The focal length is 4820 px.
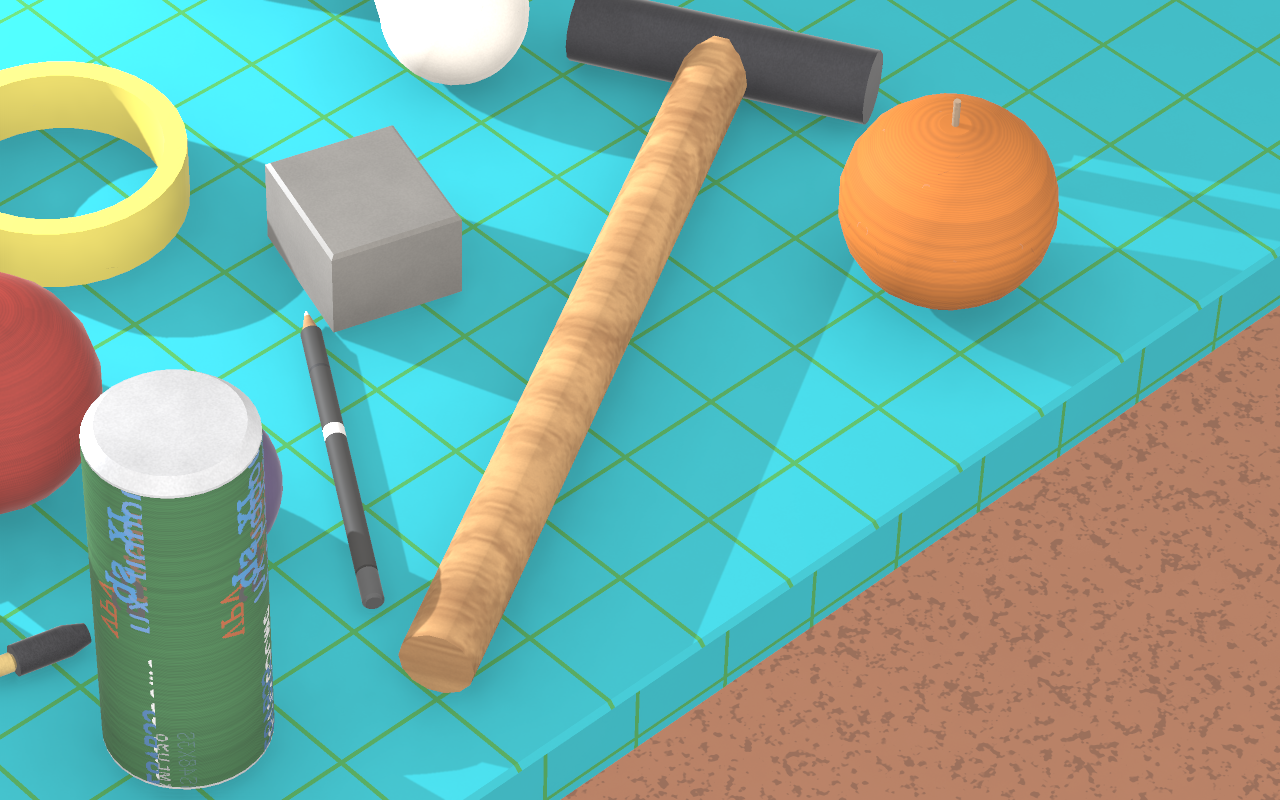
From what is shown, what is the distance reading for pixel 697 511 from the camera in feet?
5.15

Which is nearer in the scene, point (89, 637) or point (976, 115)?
point (89, 637)

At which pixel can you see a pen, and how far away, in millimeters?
[341,465], 1572 millimeters

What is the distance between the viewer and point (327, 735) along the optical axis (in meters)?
1.50

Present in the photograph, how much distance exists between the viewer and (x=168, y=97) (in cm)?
171.6

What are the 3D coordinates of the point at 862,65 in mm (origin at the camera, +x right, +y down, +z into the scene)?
(78, -118, 1698)

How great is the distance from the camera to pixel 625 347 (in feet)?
5.27

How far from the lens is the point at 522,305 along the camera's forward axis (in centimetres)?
164.1

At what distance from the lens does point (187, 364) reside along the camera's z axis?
5.301ft

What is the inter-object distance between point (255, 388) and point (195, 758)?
183 millimetres

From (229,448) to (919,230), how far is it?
0.30 meters

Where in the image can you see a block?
(364, 228)

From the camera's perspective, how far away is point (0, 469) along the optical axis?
1.52 meters

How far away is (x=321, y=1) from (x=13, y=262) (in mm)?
184

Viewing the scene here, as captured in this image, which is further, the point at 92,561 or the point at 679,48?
the point at 679,48

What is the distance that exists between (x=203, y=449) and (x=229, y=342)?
0.763 ft

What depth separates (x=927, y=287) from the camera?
1.61 meters

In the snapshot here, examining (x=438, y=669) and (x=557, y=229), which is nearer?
(x=438, y=669)

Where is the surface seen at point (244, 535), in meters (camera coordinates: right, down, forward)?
(-0.116, 0.040, 1.412)
